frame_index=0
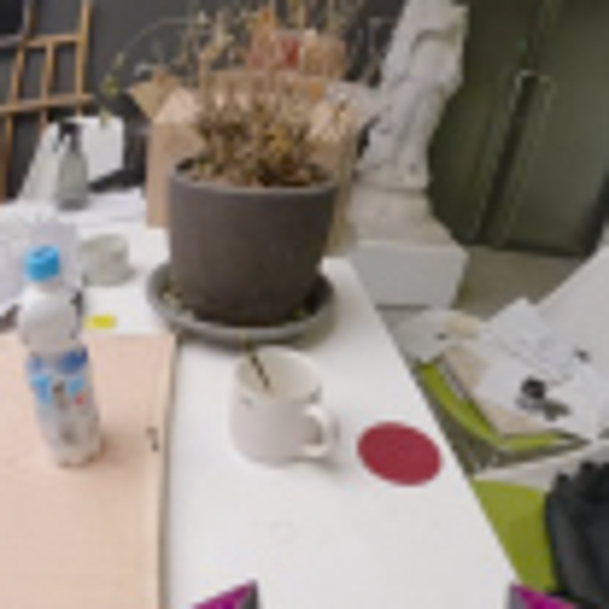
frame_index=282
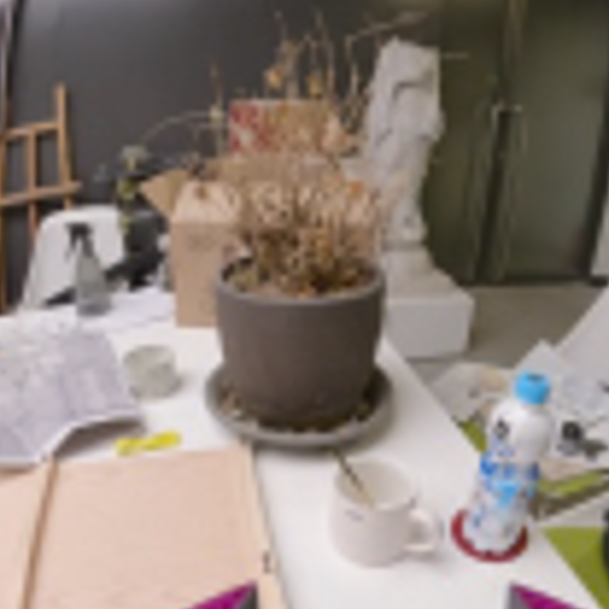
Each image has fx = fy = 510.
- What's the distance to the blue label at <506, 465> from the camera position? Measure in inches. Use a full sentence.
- The blue label at <506, 465> lies at roughly 17.1 in from the camera.
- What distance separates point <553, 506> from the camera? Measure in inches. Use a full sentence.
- The estimated depth of point <553, 506> from the camera is 36.5 in.
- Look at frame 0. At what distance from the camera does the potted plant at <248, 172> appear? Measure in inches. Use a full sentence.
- The potted plant at <248, 172> has a depth from the camera of 24.4 in.
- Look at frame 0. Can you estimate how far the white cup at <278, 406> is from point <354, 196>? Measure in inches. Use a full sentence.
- The vector from point <354, 196> to the white cup at <278, 406> has a length of 82.9 in.
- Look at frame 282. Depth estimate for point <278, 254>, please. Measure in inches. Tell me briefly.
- The picture puts point <278, 254> at a depth of 25.6 in.
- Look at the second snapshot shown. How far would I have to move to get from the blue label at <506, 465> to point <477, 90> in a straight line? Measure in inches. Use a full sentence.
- The distance separating the blue label at <506, 465> and point <477, 90> is roughly 124.0 in.
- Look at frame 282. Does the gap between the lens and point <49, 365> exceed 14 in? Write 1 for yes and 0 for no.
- 1
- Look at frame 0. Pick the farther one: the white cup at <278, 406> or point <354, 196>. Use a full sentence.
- Comparing how far the white cup at <278, 406> and point <354, 196> are from the camera, the farther is point <354, 196>.
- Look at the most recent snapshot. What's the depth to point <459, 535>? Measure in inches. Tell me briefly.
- Looking through the camera, point <459, 535> is about 19.7 in away.
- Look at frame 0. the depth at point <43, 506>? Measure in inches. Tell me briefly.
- Measured from the camera, point <43, 506> is 15.6 in away.
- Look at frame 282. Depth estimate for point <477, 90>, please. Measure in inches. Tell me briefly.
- From the lens, point <477, 90> is about 118.5 in away.
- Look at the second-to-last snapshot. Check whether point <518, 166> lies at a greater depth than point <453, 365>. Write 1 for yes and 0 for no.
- 1
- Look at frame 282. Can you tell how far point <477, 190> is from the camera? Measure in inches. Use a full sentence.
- Relative to the camera, point <477, 190> sits at a depth of 129.9 in.
